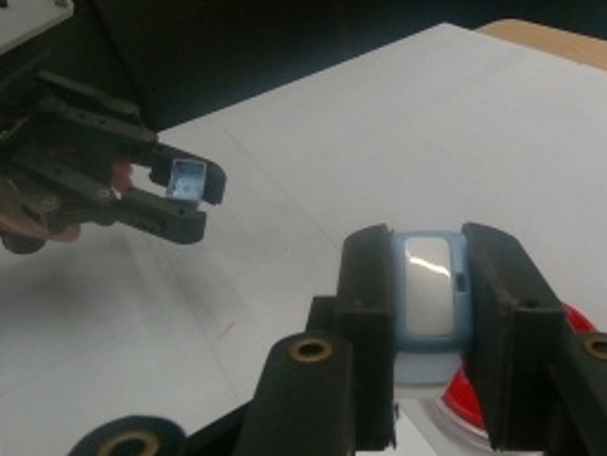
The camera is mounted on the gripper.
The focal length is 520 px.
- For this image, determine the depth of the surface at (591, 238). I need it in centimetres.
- 27.1 cm
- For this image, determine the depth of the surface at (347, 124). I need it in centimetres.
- 44.4 cm
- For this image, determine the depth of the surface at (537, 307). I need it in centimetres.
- 6.8 cm
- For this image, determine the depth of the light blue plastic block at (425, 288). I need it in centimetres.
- 8.7 cm
